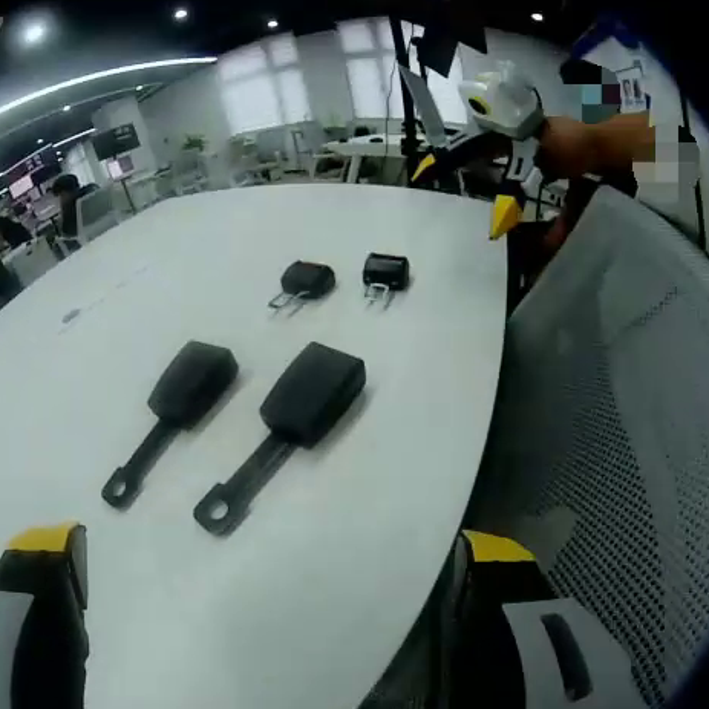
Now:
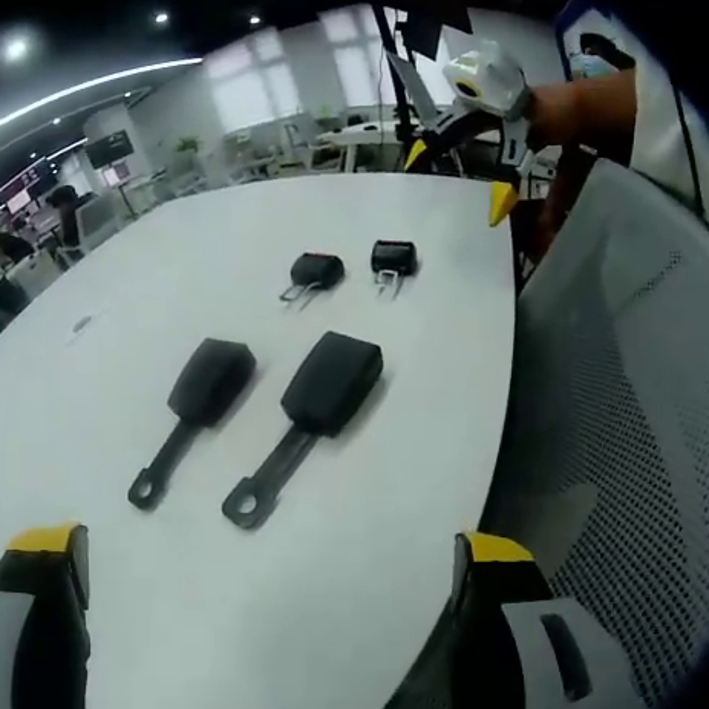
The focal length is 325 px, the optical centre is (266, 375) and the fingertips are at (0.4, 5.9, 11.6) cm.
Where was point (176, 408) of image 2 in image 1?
[156, 408]
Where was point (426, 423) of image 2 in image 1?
[404, 440]
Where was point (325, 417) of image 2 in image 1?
[303, 428]
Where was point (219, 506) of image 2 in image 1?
[191, 510]
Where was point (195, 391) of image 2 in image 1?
[175, 392]
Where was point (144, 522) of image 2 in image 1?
[117, 521]
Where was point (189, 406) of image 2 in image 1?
[168, 407]
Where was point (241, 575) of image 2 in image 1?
[208, 579]
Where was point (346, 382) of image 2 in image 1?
[326, 394]
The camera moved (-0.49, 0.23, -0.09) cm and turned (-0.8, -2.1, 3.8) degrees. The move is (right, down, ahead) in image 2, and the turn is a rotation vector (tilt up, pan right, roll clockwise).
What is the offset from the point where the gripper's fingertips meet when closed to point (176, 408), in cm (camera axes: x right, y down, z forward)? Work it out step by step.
In image 1: (156, 408)
Lens distortion: small
Corrected for the turn = (156, 408) rotated by (0.8, 2.1, -3.8) degrees = (171, 410)
Parallax in x = 171 - 176 = -5 px, too small to triangulate
Estimated depth ≈ 25.1 cm
Right of the camera ≈ -7.2 cm
Down from the camera ≈ 2.6 cm
Offset = (right, down, depth) - fingertips = (-7.2, 2.6, 25.1) - (0.4, 5.9, 11.6) = (-7.6, -3.3, 13.5) cm
Between the fingers? no
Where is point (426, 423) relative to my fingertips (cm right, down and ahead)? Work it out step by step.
In image 1: (404, 440)
Lens distortion: too large to triangulate
Estimated depth ≈ 20.1 cm
Right of the camera ≈ 10.9 cm
Down from the camera ≈ 3.3 cm
Offset = (right, down, depth) - fingertips = (10.9, 3.3, 20.1) - (0.4, 5.9, 11.6) = (10.5, -2.6, 8.5) cm
Between the fingers? no
